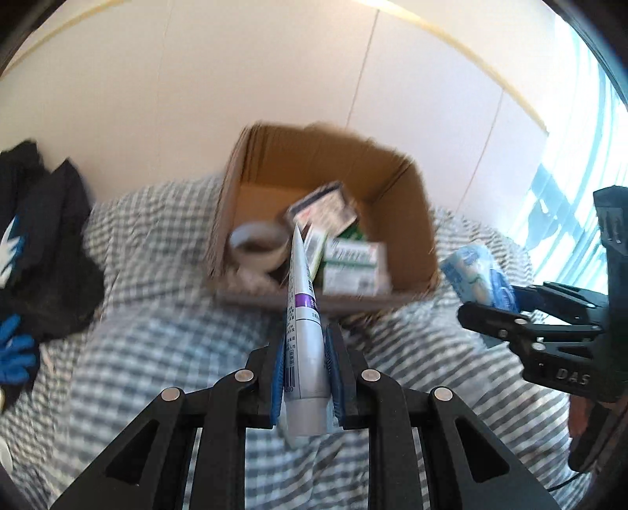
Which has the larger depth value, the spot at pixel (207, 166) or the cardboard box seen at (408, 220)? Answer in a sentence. Comparing the spot at pixel (207, 166) with the cardboard box seen at (408, 220), the object at greater depth is the spot at pixel (207, 166).
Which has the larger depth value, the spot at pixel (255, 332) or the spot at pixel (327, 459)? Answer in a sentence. Comparing the spot at pixel (255, 332) with the spot at pixel (327, 459), the object at greater depth is the spot at pixel (255, 332).
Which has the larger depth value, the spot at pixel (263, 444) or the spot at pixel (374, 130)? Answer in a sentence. Comparing the spot at pixel (263, 444) with the spot at pixel (374, 130), the object at greater depth is the spot at pixel (374, 130).
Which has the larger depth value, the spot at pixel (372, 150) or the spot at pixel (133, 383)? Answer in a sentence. Comparing the spot at pixel (372, 150) with the spot at pixel (133, 383), the object at greater depth is the spot at pixel (372, 150).
